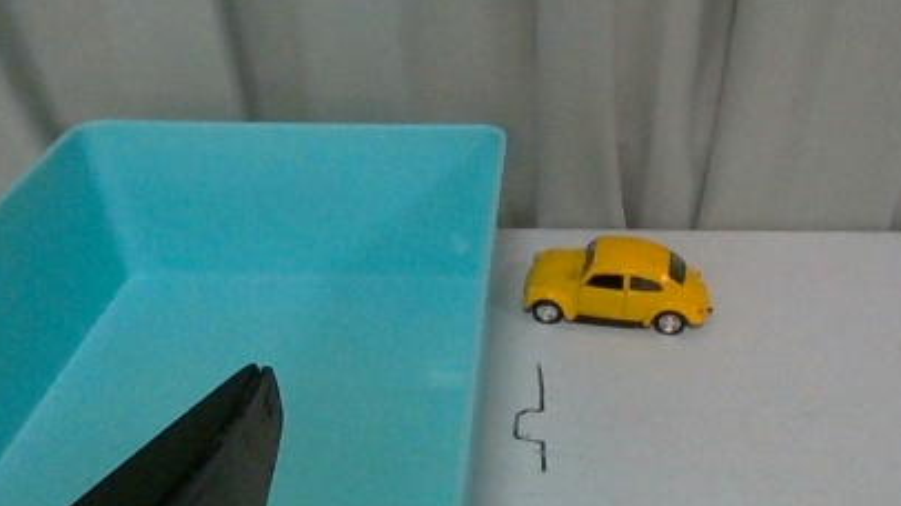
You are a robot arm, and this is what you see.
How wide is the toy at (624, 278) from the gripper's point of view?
I'd say 4.7 cm.

